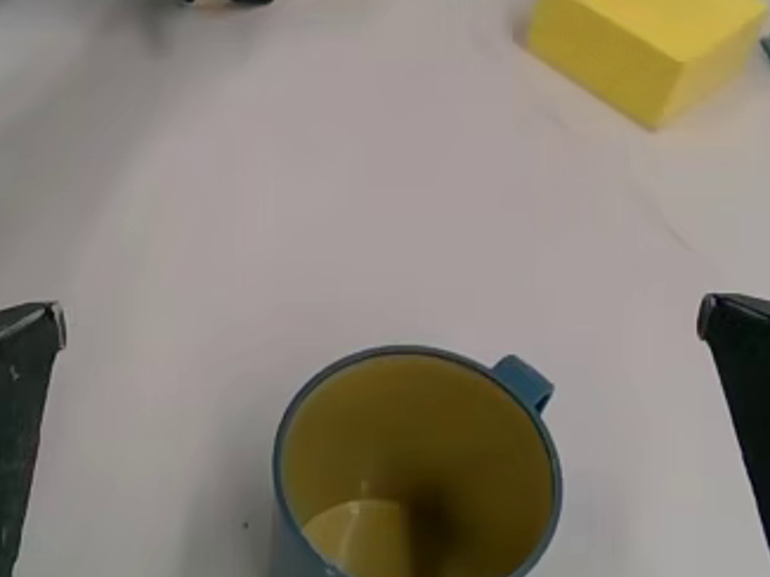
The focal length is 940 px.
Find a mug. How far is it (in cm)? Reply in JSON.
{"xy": [416, 469], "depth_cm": 31.0}
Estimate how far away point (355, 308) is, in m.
0.396
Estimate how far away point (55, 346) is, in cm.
9.3
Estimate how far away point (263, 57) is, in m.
0.510
